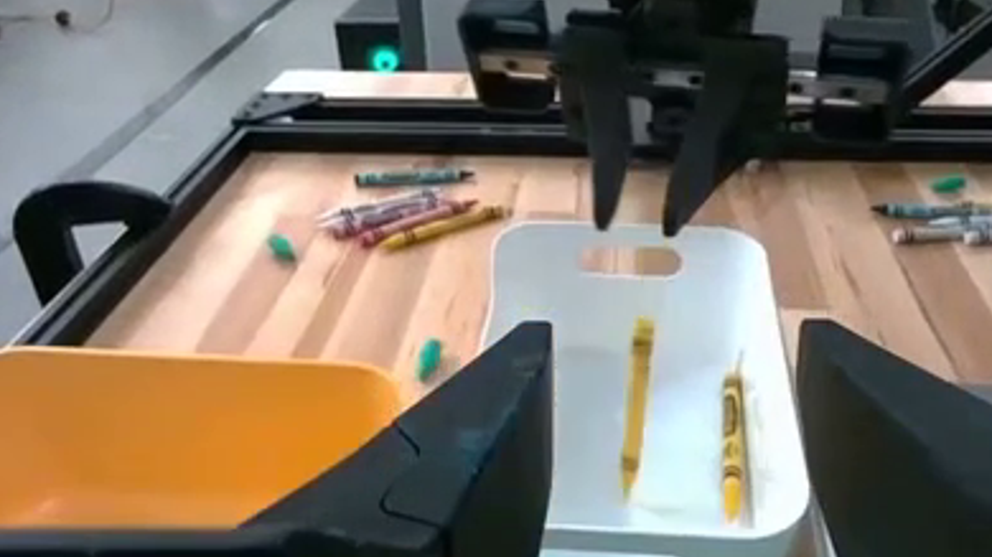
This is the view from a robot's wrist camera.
[request] Please estimate how far the orange bin near 52,438 lies ahead of the gripper tips along its pointing axis.
(A) 11.4 centimetres
(B) 21.0 centimetres
[reply] B
[request] Where do I need to move, side to side and up and down, to be pointing at the orange bin near 52,438?
(A) right 25.8 centimetres; down 15.9 centimetres
(B) right 25.8 centimetres; up 15.9 centimetres
(C) left 25.8 centimetres; down 15.9 centimetres
(D) left 25.8 centimetres; up 15.9 centimetres
[reply] C
[request] Measure the sideways offset of the white bin near 708,303 from the jaws.
(A) right 4.3 centimetres
(B) left 4.3 centimetres
[reply] A
[request] The white bin near 708,303 is how far from the camera?
(A) 76.9 centimetres
(B) 132.2 centimetres
(C) 44.7 centimetres
(D) 227.1 centimetres
[reply] C
